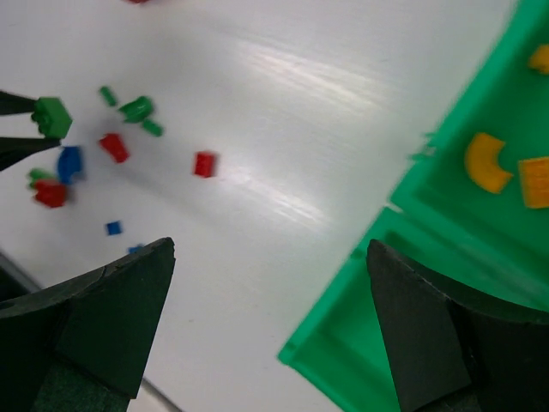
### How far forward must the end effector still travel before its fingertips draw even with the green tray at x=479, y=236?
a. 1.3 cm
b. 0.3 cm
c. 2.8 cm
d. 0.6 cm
c

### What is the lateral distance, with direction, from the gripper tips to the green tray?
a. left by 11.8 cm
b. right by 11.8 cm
b

